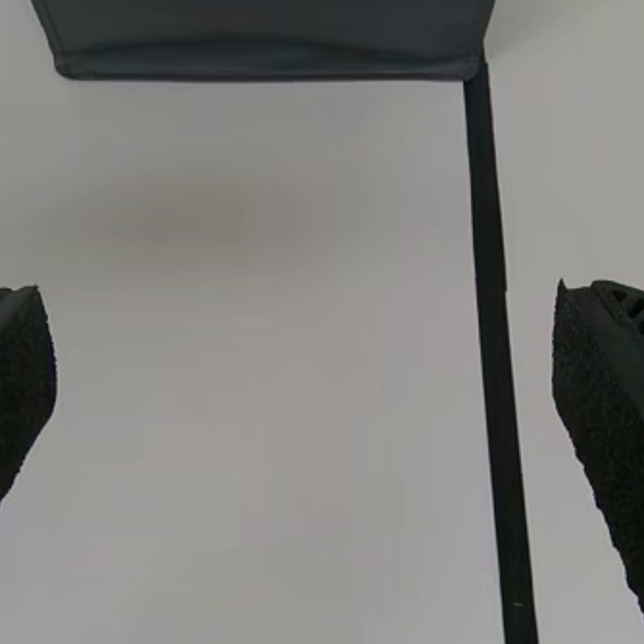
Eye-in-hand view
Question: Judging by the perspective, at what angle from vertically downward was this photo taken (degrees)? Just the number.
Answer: 20

